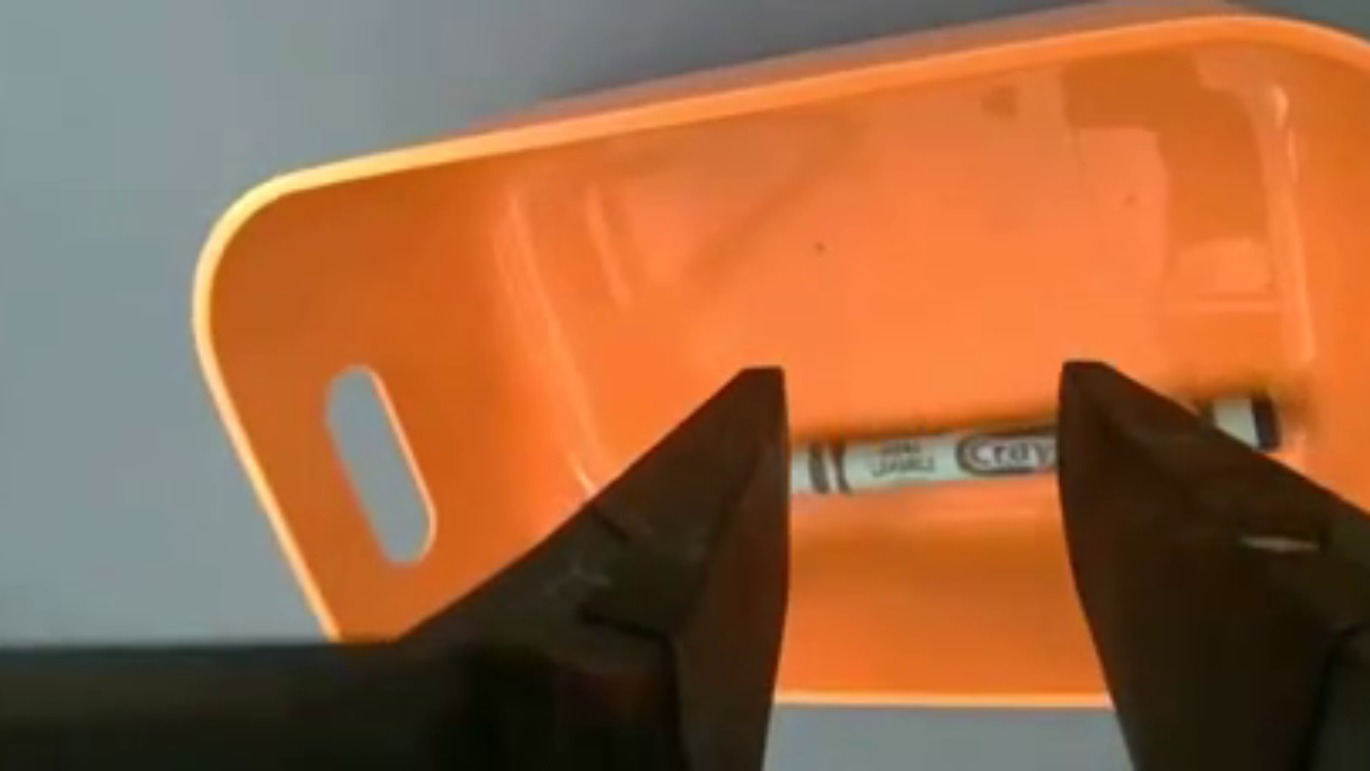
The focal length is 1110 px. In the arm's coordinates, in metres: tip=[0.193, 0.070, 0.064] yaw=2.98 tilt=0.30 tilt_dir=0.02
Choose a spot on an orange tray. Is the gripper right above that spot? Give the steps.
Orange tray: at (887, 319)
Where the gripper would land: (1020, 199)
Gap right in the picture ≈ -0.020 m
Gap up in the picture ≈ -0.022 m
Picture right, in the arm's axes = (cos(yaw), sin(yaw)) = (cos(2.98), sin(2.98)) = (-0.987, 0.161)
Picture up, in the arm's axes = (-sin(yaw), cos(yaw)) = (-0.161, -0.987)
Move = gap right · picture right + gap up · picture up = -0.020 · (-0.987, 0.161) + (-0.022) · (-0.161, -0.987) = (0.023, 0.018) m
Goal = tip + move = (0.193, 0.070) + (0.023, 0.018) = (0.216, 0.088) m
Length of the move = √(0.023² + 0.018²) = 0.029 m
Lined up (within 0.02 m)? 0.029 ≥ 0.02, so no
